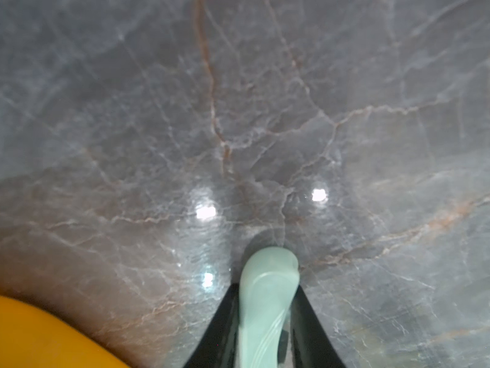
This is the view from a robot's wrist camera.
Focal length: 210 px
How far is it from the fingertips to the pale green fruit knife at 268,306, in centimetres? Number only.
1.0
